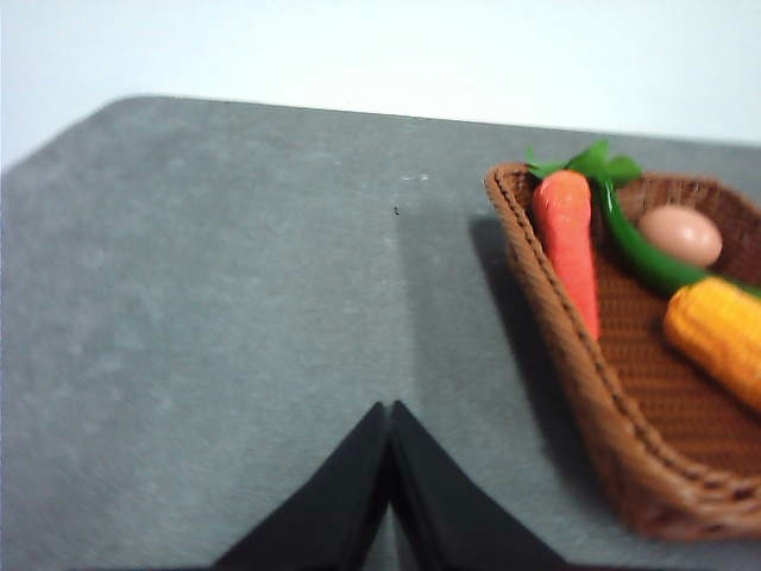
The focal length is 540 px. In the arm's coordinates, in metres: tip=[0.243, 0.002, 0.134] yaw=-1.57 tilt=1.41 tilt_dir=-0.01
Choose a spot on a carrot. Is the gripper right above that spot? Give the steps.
Carrot: pixel (570, 244)
Going straight down, the gripper lands: below the image
Offset right in the image ≈ 0.121 m
Offset up in the image ≈ 0.226 m
Image right, in the arm's axes = (cos(yaw), sin(yaw)) = (cos(-1.57), sin(-1.57)) = (0.001, -1.000)
Image up, in the arm's axes = (-sin(yaw), cos(yaw)) = (1.000, 0.001)
Move = offset right · image right + offset up · image up = 0.121 · (0.001, -1.000) + 0.226 · (1.000, 0.001) = (0.226, -0.121) m
Target = tip + move = (0.243, 0.002) + (0.226, -0.121) = (0.469, -0.119) m
Distance to move = √(0.226² + (-0.121)²) = 0.256 m
Lined up (within 0.02 m)? 0.256 ≥ 0.02, so no
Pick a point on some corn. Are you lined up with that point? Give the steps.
Corn: pixel (716, 337)
Going straight down, the gripper lands: below the image
Offset right in the image ≈ 0.181 m
Offset up in the image ≈ 0.148 m
Image right, in the arm's axes = (cos(yaw), sin(yaw)) = (cos(-1.57), sin(-1.57)) = (0.001, -1.000)
Image up, in the arm's axes = (-sin(yaw), cos(yaw)) = (1.000, 0.001)
Move = offset right · image right + offset up · image up = 0.181 · (0.001, -1.000) + 0.148 · (1.000, 0.001) = (0.148, -0.181) m
Target = tip + move = (0.243, 0.002) + (0.148, -0.181) = (0.391, -0.179) m
Distance to move = √(0.148² + (-0.181)²) = 0.234 m
Lined up (within 0.02 m)? 0.234 ≥ 0.02, so no
